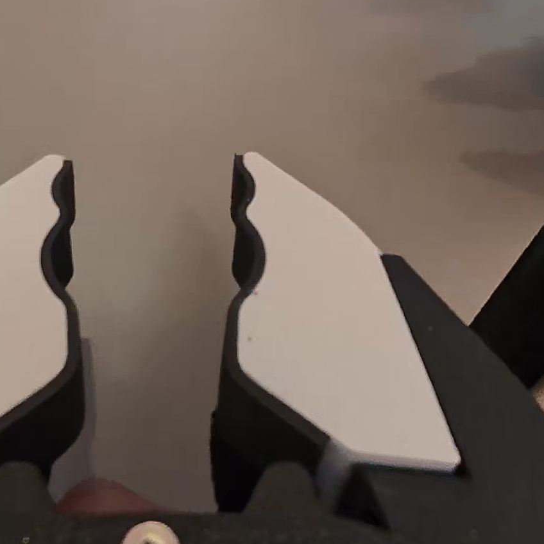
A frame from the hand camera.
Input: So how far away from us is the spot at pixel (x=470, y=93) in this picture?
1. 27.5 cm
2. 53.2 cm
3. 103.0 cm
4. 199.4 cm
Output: 1
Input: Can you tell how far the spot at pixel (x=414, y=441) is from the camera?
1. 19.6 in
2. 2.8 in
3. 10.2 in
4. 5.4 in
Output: 2
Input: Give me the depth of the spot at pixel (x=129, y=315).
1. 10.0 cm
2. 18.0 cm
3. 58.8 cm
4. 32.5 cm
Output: 2
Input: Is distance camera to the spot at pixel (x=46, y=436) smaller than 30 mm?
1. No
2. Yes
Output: 1
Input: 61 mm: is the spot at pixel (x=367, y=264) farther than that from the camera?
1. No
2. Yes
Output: 2
